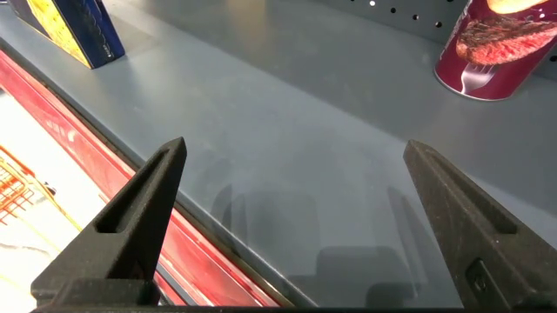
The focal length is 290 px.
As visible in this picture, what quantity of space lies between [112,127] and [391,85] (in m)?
0.260

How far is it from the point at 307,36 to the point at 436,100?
0.565 ft

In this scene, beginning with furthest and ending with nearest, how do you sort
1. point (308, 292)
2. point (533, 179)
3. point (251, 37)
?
point (251, 37), point (533, 179), point (308, 292)

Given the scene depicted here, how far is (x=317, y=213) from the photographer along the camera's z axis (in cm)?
18.2

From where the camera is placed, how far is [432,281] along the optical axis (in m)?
0.155

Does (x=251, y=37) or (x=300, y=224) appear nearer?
(x=300, y=224)

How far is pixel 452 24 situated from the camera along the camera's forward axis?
33.9 centimetres

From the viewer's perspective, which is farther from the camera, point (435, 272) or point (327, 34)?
point (327, 34)

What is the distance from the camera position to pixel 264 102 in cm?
26.1

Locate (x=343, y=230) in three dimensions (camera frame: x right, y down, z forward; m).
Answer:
(0.040, 0.046, 0.174)

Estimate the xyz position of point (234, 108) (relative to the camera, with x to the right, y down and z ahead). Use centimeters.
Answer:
(-3.8, -4.3, 25.5)

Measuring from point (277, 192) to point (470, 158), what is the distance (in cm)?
15.5

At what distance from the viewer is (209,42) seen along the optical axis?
339mm

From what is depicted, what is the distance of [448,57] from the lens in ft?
0.919

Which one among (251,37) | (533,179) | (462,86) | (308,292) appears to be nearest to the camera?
(308,292)

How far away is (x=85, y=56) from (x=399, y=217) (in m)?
0.324

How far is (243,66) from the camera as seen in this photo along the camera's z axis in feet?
0.997

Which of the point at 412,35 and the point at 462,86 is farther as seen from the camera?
the point at 412,35

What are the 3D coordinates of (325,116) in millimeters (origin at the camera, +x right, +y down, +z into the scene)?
(41, -34, 248)

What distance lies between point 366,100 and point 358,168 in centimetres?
8.8

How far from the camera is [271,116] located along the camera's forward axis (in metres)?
0.248

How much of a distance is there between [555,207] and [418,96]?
133mm

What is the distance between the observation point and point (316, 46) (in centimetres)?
33.7
